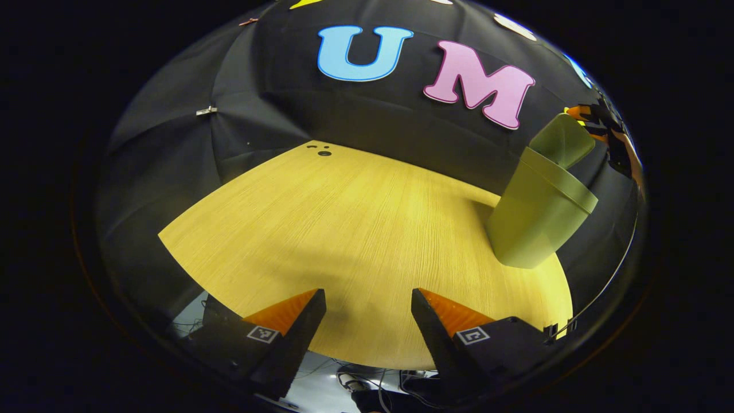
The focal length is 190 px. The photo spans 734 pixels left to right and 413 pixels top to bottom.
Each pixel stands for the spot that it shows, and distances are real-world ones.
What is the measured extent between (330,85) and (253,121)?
36.3 centimetres

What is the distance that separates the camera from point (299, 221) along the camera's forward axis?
1.171ft

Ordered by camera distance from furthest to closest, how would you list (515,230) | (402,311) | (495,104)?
(495,104), (515,230), (402,311)

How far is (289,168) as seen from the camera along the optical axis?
1.743 ft

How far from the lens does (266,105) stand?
1.855 feet

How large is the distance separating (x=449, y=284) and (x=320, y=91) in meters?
0.790

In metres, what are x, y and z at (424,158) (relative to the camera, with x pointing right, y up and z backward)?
(0.219, 0.238, -0.657)

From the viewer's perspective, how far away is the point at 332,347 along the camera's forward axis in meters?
0.174

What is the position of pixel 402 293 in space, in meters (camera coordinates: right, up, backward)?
(0.057, -0.149, -0.267)

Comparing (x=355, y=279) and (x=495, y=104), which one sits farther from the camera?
(x=495, y=104)

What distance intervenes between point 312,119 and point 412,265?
706mm

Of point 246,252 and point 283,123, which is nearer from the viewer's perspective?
point 246,252

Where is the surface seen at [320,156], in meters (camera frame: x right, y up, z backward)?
(-0.177, 0.237, -0.647)

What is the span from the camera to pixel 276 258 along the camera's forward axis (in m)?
0.273

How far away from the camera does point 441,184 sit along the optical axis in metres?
0.645

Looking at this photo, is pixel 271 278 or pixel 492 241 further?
pixel 492 241

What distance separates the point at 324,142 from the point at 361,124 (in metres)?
0.209

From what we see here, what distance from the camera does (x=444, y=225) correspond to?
0.444 meters

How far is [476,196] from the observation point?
63.3 centimetres

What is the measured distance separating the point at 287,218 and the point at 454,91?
65.1 cm

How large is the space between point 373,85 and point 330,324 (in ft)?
2.410

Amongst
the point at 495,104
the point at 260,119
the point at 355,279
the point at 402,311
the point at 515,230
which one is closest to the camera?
the point at 402,311

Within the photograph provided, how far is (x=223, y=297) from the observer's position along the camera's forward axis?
0.182 m
